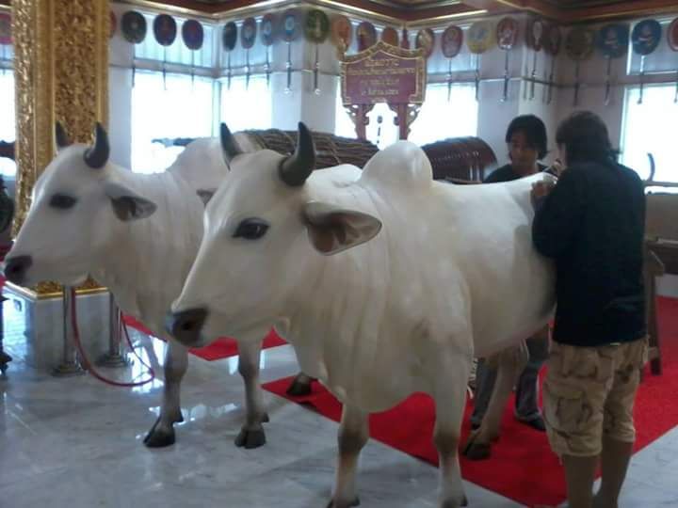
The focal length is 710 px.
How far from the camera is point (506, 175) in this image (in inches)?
127

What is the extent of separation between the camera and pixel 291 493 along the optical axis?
104 inches

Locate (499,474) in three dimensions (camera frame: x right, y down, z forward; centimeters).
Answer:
(64, 89, 283)

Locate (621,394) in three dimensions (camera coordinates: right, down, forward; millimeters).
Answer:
(916, 457, 2291)

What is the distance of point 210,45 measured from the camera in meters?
9.84

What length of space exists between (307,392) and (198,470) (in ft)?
3.47

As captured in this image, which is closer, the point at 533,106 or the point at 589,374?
the point at 589,374

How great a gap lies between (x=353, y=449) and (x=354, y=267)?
0.82 m

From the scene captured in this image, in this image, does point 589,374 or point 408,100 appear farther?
point 408,100

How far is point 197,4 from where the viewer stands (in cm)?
938

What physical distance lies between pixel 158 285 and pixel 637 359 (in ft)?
6.01

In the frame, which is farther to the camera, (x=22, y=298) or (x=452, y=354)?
(x=22, y=298)

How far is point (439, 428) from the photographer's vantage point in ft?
7.32

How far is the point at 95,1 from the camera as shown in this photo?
13.6 feet

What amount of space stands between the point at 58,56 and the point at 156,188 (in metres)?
1.58

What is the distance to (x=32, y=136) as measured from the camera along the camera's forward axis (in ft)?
13.5

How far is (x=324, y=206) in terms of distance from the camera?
1.77 meters

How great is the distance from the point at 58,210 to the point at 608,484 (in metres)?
2.22

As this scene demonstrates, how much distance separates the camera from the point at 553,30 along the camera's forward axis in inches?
332

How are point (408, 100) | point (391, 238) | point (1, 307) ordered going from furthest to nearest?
point (408, 100) > point (1, 307) > point (391, 238)

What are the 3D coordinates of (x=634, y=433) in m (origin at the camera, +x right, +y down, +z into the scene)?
(0.97, 0.59, 2.33)

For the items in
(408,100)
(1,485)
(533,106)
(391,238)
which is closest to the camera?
(391,238)

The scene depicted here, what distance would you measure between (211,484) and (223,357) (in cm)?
173
